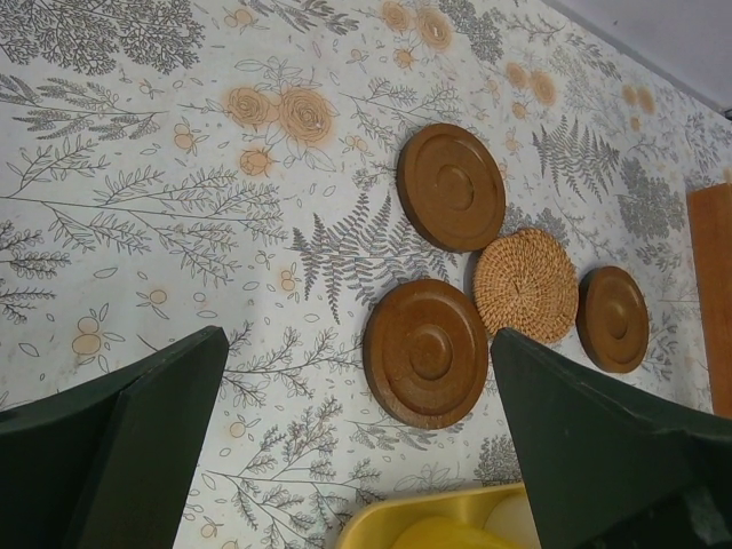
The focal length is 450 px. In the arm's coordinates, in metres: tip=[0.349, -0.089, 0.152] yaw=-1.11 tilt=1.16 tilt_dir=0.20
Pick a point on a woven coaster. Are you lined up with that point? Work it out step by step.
Woven coaster: pixel (524, 279)
Where the gripper would land, going straight down: (241, 354)
Gap right in the picture ≈ 0.235 m
Gap up in the picture ≈ 0.069 m
Picture right, in the arm's axes = (cos(yaw), sin(yaw)) = (cos(-1.11), sin(-1.11)) = (0.445, -0.896)
Picture up, in the arm's axes = (-sin(yaw), cos(yaw)) = (0.896, 0.445)
Move = gap right × picture right + gap up × picture up = 0.235 × (0.445, -0.896) + 0.069 × (0.896, 0.445) = (0.166, -0.180) m
Goal = tip + move = (0.349, -0.089) + (0.166, -0.180) = (0.515, -0.269) m
Distance to move = √(0.166² + (-0.180)²) = 0.245 m
Lined up (within 0.02 m)? 0.245 ≥ 0.02, so no
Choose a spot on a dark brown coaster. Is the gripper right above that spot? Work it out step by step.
Dark brown coaster: pixel (613, 328)
Where the gripper would land, going straight down: (241, 354)
Gap right in the picture ≈ 0.372 m
Gap up in the picture ≈ 0.033 m
Picture right, in the arm's axes = (cos(yaw), sin(yaw)) = (cos(-1.11), sin(-1.11)) = (0.445, -0.896)
Picture up, in the arm's axes = (-sin(yaw), cos(yaw)) = (0.896, 0.445)
Move = gap right × picture right + gap up × picture up = 0.372 × (0.445, -0.896) + 0.033 × (0.896, 0.445) = (0.195, -0.319) m
Goal = tip + move = (0.349, -0.089) + (0.195, -0.319) = (0.544, -0.408) m
Distance to move = √(0.195² + (-0.319)²) = 0.374 m
Lined up (within 0.02 m)? 0.374 ≥ 0.02, so no
